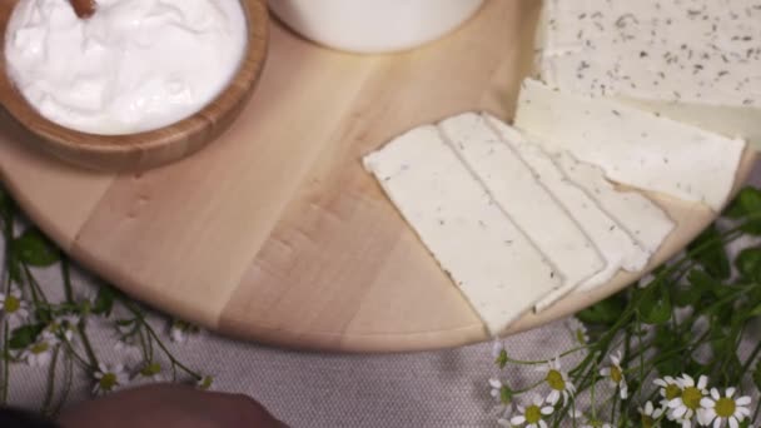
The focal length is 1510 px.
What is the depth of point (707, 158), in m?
0.679
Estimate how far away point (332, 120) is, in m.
0.703
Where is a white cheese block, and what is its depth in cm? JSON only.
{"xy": [633, 144], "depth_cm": 68.2}
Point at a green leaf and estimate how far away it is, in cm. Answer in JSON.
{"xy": [711, 253], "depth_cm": 75.3}
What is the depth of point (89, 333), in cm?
76.6
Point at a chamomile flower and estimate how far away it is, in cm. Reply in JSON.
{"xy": [616, 376], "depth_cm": 64.1}
